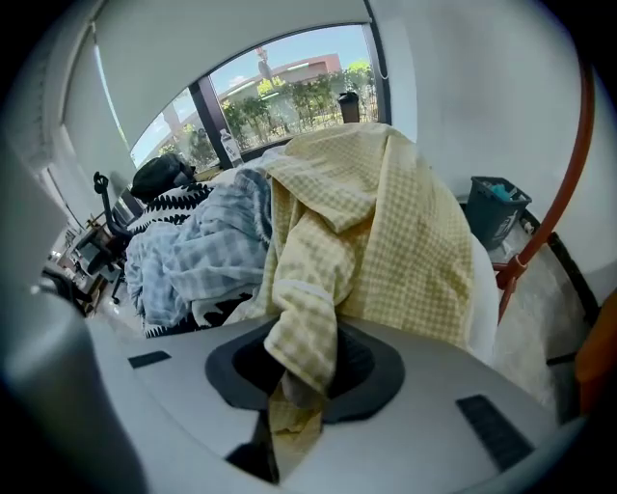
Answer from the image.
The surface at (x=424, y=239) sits 11.1 cm from the camera.
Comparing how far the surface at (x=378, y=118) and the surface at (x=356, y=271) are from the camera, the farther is the surface at (x=378, y=118).
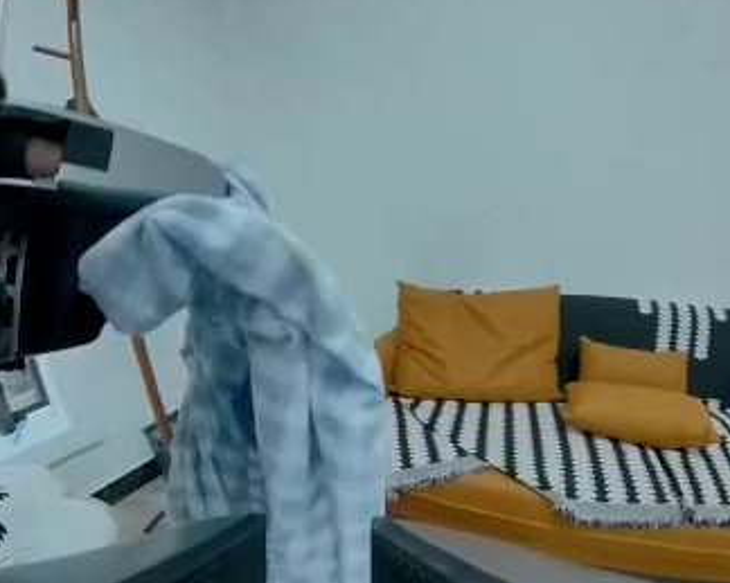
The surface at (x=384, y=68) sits 123.3 cm from the camera.
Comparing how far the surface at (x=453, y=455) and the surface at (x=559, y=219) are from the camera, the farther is the surface at (x=559, y=219).
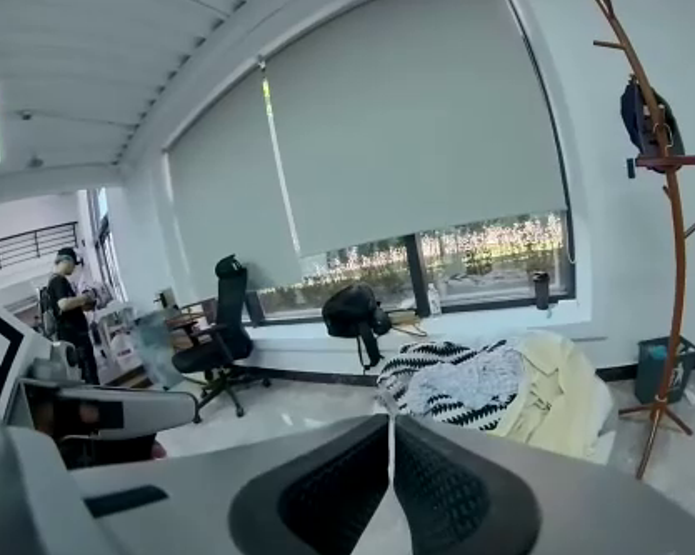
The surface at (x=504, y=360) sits 72.5 cm from the camera.
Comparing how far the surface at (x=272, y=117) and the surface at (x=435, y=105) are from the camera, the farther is the surface at (x=272, y=117).
